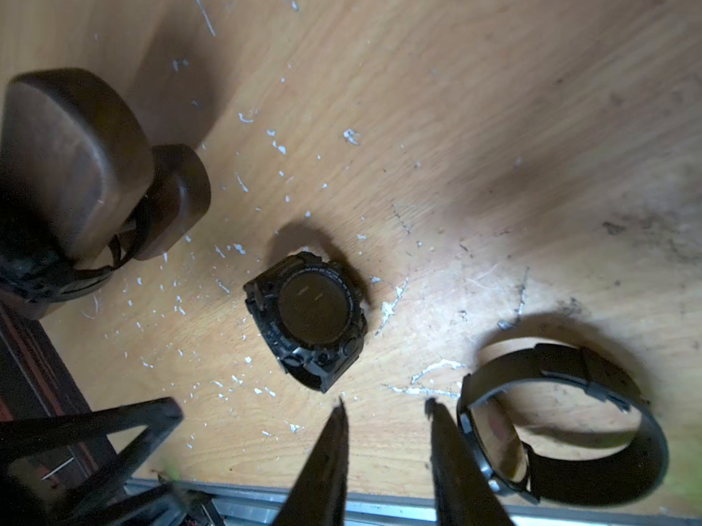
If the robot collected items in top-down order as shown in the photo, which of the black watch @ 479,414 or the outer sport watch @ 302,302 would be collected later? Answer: The black watch.
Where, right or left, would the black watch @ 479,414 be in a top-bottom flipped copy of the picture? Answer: Right.
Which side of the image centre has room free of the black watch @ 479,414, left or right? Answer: Left.
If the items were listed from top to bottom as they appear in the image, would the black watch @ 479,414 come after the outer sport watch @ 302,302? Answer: Yes.
